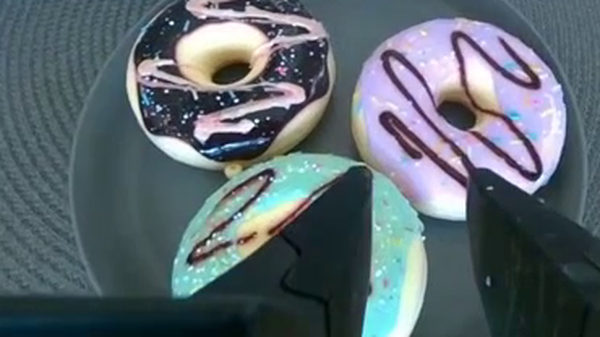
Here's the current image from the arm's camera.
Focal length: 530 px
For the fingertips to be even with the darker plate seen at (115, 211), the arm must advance 7.6 centimetres.
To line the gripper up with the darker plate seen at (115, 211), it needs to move 10.8 centimetres left.
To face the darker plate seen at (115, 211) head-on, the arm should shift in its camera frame down.
